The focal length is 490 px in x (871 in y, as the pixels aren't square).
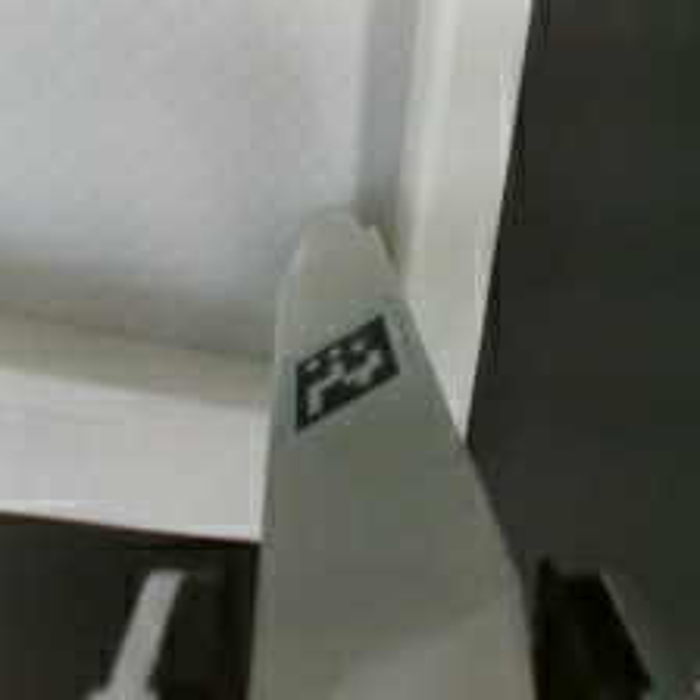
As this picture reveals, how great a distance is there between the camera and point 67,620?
196 mm

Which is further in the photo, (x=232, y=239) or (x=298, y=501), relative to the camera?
(x=232, y=239)

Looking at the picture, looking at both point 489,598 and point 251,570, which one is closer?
point 489,598

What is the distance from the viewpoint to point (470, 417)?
0.202m

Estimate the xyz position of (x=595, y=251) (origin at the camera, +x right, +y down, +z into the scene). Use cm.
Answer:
(9.4, -2.1, 19.5)

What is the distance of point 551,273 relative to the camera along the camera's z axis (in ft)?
0.638

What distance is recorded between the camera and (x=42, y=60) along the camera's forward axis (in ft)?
0.508

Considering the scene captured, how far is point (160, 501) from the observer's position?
0.159 m

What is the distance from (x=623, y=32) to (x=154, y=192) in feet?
0.554

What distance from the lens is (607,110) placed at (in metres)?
0.184

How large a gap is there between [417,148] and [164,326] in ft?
0.314

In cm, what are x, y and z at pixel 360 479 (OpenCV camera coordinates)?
(0.1, 1.3, 8.3)

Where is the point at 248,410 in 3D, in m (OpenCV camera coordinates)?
(-0.035, 0.012, 0.164)

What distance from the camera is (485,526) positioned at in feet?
0.233

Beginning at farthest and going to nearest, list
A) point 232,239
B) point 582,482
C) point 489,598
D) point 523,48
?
point 582,482 > point 232,239 > point 523,48 > point 489,598

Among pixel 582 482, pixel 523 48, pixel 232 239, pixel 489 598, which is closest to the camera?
pixel 489 598

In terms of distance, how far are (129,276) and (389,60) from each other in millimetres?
99

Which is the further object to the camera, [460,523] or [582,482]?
[582,482]

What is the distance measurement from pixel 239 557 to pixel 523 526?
0.398 feet

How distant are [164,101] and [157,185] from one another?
16 millimetres

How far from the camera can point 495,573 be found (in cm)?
6.7

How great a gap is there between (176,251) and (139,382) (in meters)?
0.029

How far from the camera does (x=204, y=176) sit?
16.9 centimetres
